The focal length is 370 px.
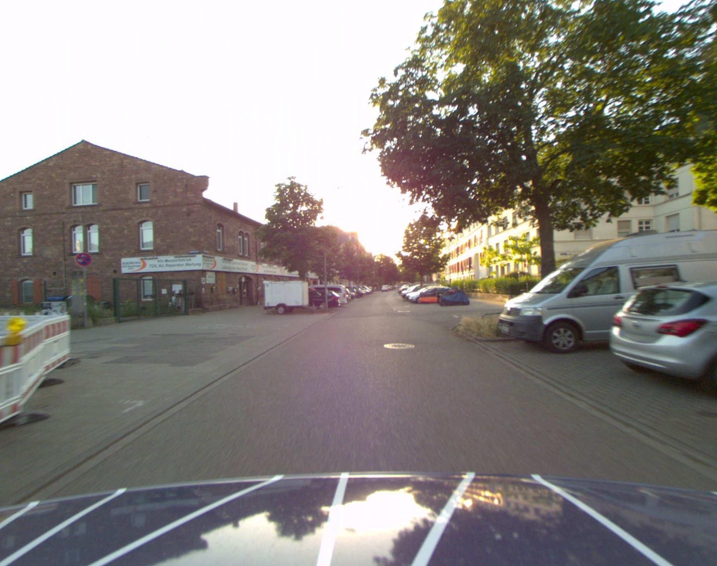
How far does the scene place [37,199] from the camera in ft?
85.2

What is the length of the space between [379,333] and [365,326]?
2521 millimetres

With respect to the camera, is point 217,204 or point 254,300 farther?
point 254,300

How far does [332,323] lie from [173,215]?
1482 centimetres

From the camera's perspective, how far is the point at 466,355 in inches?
353

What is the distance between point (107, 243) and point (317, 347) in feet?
73.7

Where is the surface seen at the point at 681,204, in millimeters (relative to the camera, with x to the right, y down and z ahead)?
(27045, -6557, 32440)

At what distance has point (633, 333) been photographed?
5642mm

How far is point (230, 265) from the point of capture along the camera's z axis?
2825 centimetres

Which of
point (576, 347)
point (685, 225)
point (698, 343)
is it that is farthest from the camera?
point (685, 225)

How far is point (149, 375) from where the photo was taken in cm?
748

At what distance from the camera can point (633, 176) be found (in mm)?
10978

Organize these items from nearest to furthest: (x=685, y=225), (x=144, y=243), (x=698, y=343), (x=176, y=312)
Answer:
(x=698, y=343)
(x=176, y=312)
(x=144, y=243)
(x=685, y=225)

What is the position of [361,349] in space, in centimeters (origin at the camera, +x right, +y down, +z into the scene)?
(4, 178, 983)

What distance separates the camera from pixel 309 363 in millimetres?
8315

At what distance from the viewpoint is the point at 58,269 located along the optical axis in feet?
84.3

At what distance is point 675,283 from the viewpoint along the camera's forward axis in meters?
7.99

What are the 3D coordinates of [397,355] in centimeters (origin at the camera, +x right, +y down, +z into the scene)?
(91, 177, 902)

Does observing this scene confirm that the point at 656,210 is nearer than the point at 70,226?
No

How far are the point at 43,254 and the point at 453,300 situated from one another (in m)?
30.1

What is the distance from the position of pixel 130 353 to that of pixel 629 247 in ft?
41.8

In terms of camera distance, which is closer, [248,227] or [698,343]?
[698,343]

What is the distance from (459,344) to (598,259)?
13.3ft
